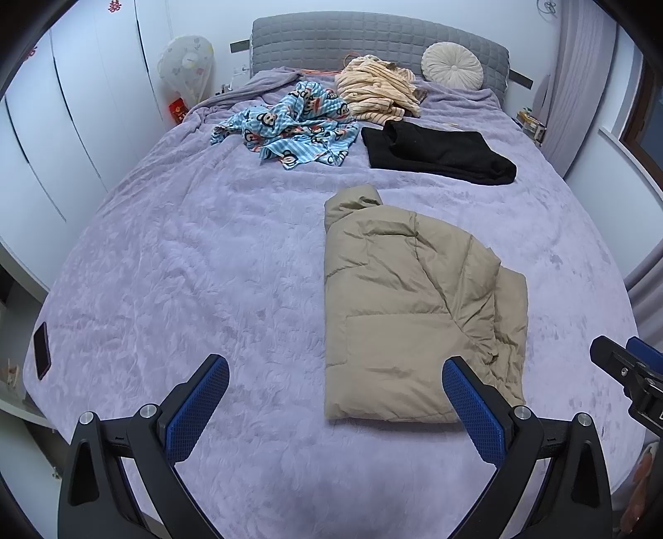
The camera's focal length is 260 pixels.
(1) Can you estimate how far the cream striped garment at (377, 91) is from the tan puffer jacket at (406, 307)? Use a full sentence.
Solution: The tan puffer jacket at (406, 307) and the cream striped garment at (377, 91) sit about 903 mm from each other.
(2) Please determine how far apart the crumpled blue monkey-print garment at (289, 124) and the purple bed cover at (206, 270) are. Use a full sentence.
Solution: The Euclidean distance from the crumpled blue monkey-print garment at (289, 124) to the purple bed cover at (206, 270) measures 504 mm.
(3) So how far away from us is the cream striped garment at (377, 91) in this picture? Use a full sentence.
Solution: The cream striped garment at (377, 91) lies at roughly 775 mm from the camera.
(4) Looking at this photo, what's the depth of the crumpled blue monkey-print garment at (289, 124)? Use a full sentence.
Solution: Measured from the camera, the crumpled blue monkey-print garment at (289, 124) is 648 mm away.
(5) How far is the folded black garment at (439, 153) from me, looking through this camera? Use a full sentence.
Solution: The picture puts the folded black garment at (439, 153) at a depth of 648 mm.
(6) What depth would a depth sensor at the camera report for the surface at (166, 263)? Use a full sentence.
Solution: The distance between the camera and the surface at (166, 263) comes out to 449 mm.
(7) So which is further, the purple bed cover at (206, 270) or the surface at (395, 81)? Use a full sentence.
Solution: Between the purple bed cover at (206, 270) and the surface at (395, 81), the one lying at greater depth is the surface at (395, 81).
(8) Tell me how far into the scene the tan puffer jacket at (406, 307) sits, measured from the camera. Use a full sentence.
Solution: The tan puffer jacket at (406, 307) lies at roughly 307 mm from the camera.
